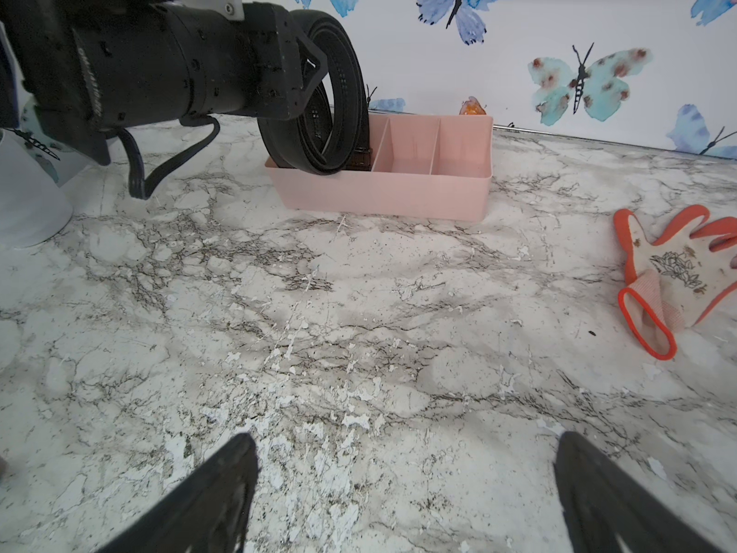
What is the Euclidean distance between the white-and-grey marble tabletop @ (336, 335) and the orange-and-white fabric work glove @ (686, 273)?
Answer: roughly 0.376 meters
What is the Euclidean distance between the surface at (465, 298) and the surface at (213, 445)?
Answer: roughly 0.289 meters
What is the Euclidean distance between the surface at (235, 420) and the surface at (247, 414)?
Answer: roughly 0.012 meters
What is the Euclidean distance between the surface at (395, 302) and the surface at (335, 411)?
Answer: roughly 0.125 meters
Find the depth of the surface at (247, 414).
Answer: roughly 0.321 meters
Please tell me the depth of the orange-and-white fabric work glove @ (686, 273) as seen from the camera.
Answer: roughly 0.292 meters
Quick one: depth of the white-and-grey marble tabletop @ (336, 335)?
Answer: roughly 0.348 meters
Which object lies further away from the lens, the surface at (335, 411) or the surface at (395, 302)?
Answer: the surface at (395, 302)
